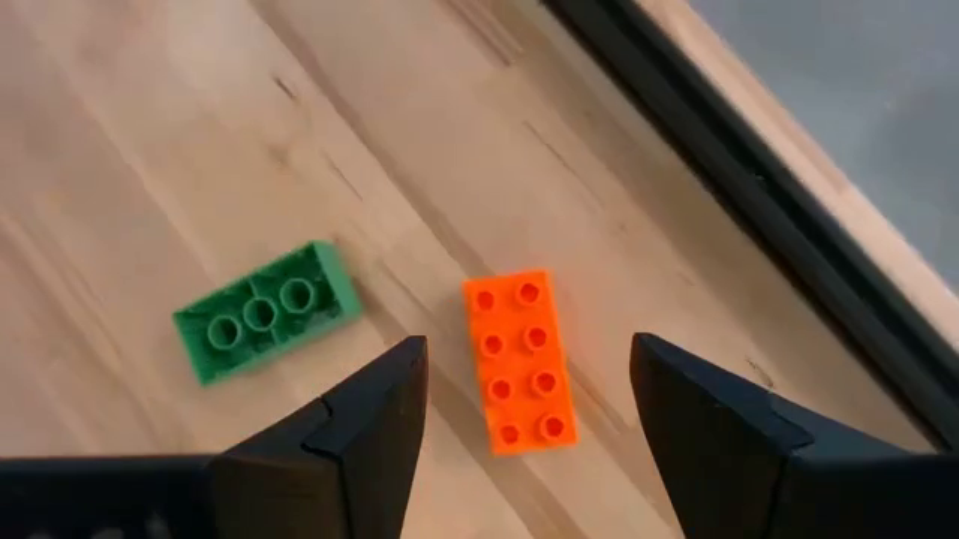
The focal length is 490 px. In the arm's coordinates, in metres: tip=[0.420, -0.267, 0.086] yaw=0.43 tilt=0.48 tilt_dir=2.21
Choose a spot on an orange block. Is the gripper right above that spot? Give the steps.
Orange block: at (514, 324)
Going straight down, the gripper lands at: (538, 341)
Offset right in the picture ~ -0.009 m
Offset up in the picture ~ 0.005 m
Picture right, in the arm's axes = (cos(yaw), sin(yaw)) = (cos(0.43), sin(0.43)) = (0.909, 0.417)
Picture up, in the arm's axes = (-sin(yaw), cos(yaw)) = (-0.417, 0.909)
Move = offset right * picture right + offset up * picture up = -0.009 * (0.909, 0.417) + 0.005 * (-0.417, 0.909) = (-0.010, 0.001) m
Target = tip + move = (0.420, -0.267) + (-0.010, 0.001) = (0.410, -0.266) m
Length of the move = sqrt((-0.010)**2 + 0.001**2) = 0.010 m
Lined up (within 0.02 m)? 0.010 < 0.02, so yes
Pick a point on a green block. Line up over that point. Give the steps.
Green block: at (291, 301)
Going straight down, the gripper lands at: (538, 341)
Offset right in the picture ~ -0.095 m
Offset up in the picture ~ 0.014 m
Picture right, in the arm's axes = (cos(yaw), sin(yaw)) = (cos(0.43), sin(0.43)) = (0.909, 0.417)
Picture up, in the arm's axes = (-sin(yaw), cos(yaw)) = (-0.417, 0.909)
Move = offset right * picture right + offset up * picture up = -0.095 * (0.909, 0.417) + 0.014 * (-0.417, 0.909) = (-0.092, -0.027) m
Target = tip + move = (0.420, -0.267) + (-0.092, -0.027) = (0.328, -0.294) m
Length of the move = sqrt((-0.092)**2 + (-0.027)**2) = 0.096 m
Lined up before moving (within 0.02 m)? 0.096 >= 0.02, so no
